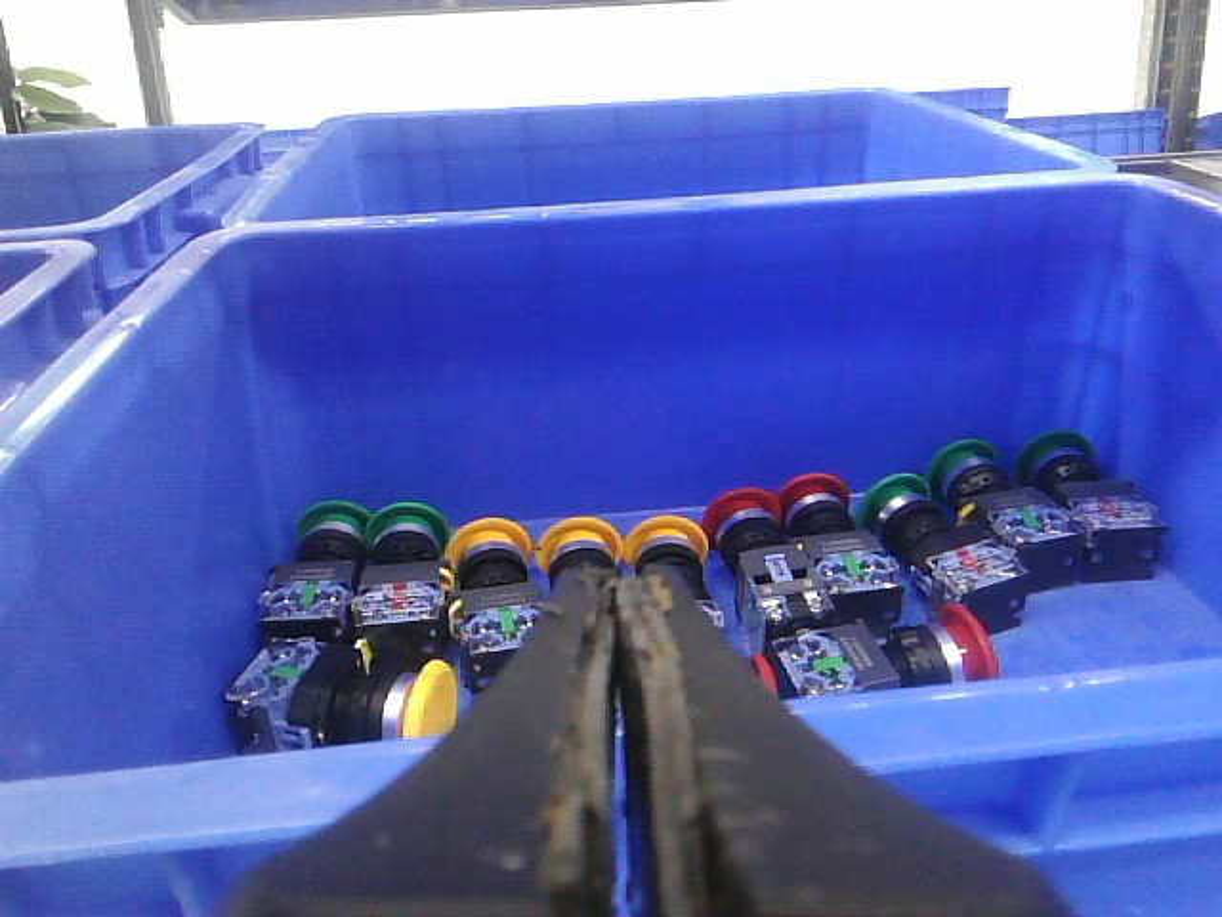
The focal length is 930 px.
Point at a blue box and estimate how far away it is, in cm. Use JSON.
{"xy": [516, 157], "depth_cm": 72.0}
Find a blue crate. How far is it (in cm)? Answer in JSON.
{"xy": [128, 205], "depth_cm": 45.3}
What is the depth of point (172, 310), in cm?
33.2
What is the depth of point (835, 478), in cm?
44.1
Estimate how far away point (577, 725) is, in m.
0.082
